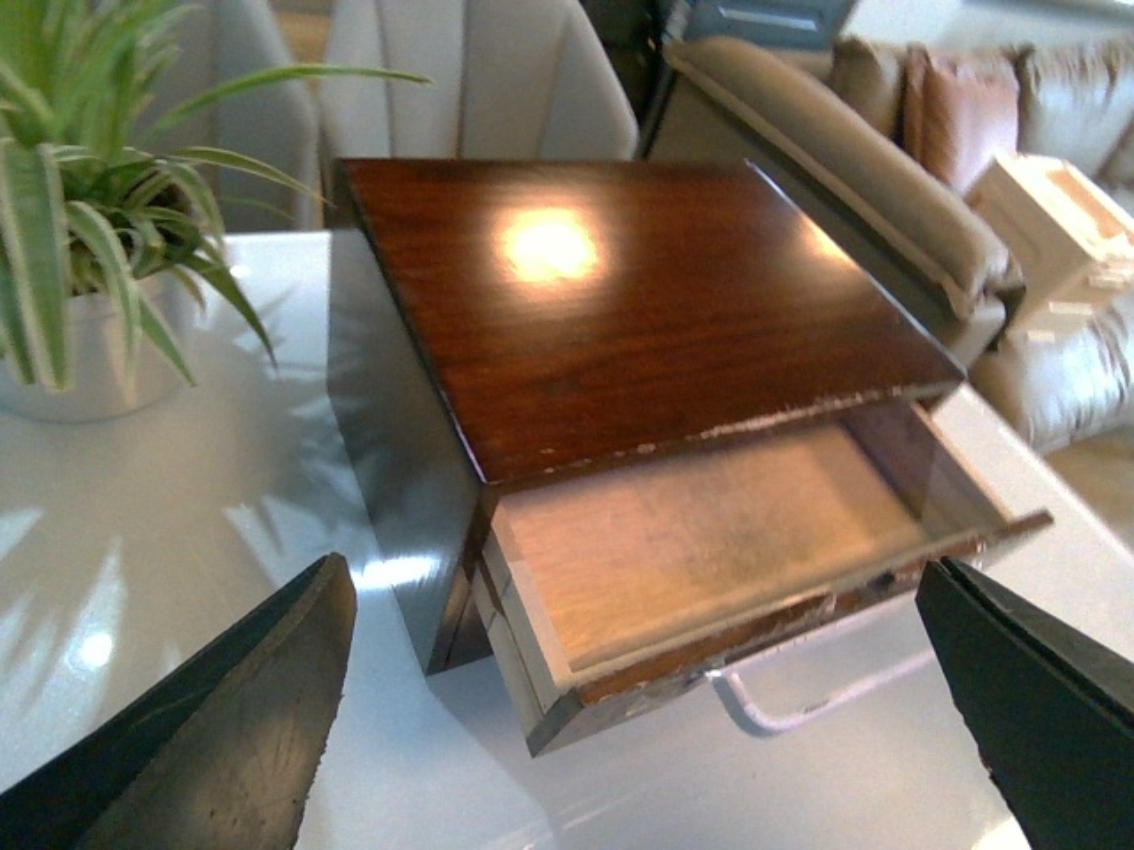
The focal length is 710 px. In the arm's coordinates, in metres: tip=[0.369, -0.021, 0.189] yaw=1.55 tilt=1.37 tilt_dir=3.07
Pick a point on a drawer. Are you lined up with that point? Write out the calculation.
Drawer: at (624, 583)
Where the gripper would land if lowered straight down: below the picture
Error right in the picture: about 0.082 m
Error up in the picture: about 0.170 m
Picture right, in the arm's axes = (cos(yaw), sin(yaw)) = (cos(1.55), sin(1.55)) = (0.021, 1.000)
Picture up, in the arm's axes = (-sin(yaw), cos(yaw)) = (-1.000, 0.021)
Move = error right * picture right + error up * picture up = 0.082 * (0.021, 1.000) + 0.170 * (-1.000, 0.021) = (-0.168, 0.086) m
New position = tip + move = (0.369, -0.021) + (-0.168, 0.086) = (0.201, 0.065) m
Distance to move = sqrt((-0.168)^2 + 0.086^2) = 0.189 m
Lined up (within 0.02 m)? 0.189 >= 0.02, so no
